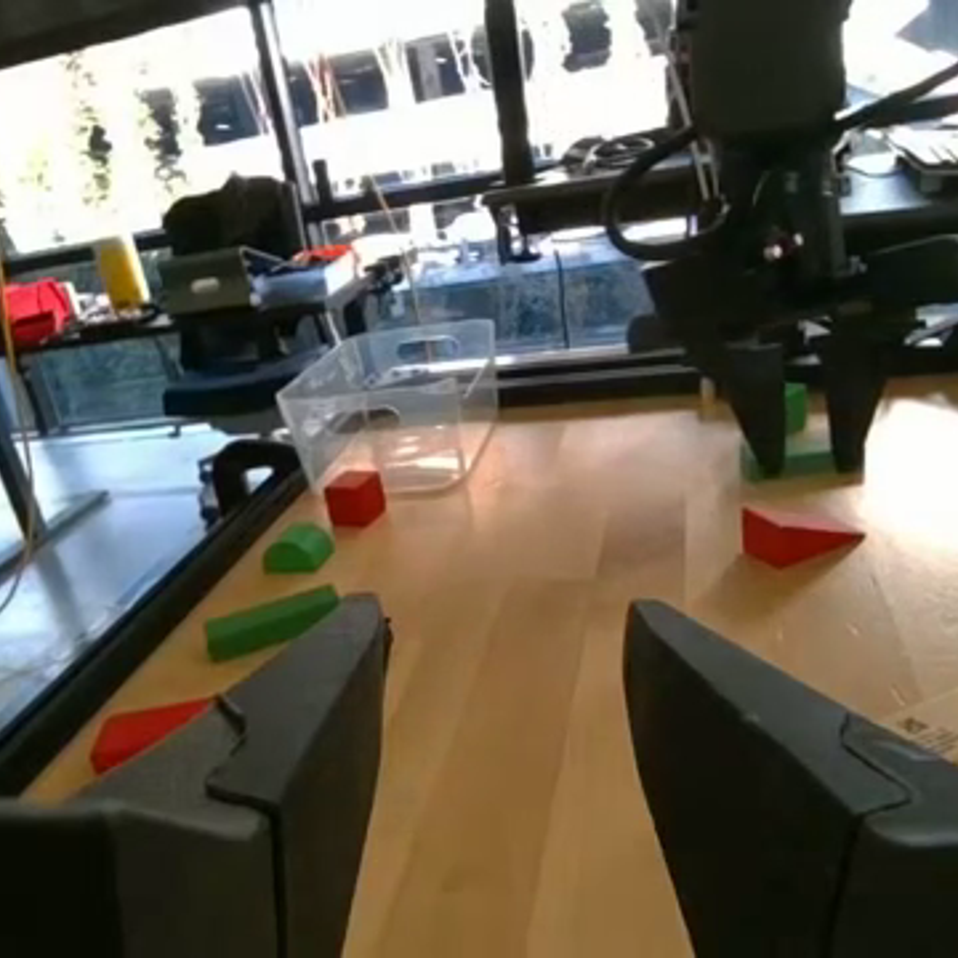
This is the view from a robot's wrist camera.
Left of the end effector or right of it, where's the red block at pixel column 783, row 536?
right
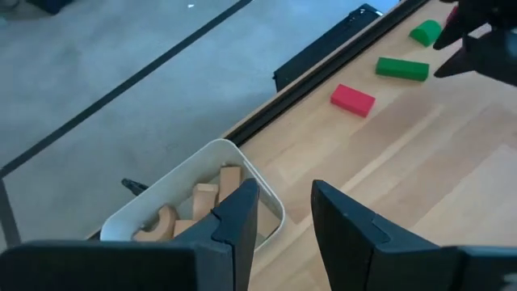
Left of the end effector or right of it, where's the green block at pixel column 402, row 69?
right
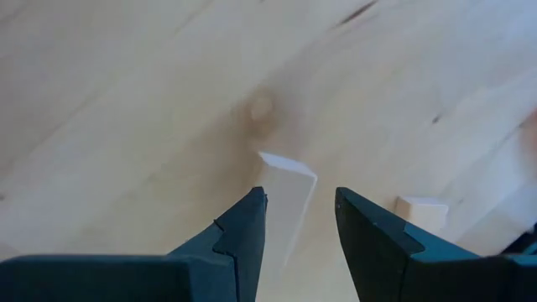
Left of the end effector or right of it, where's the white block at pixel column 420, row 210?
right
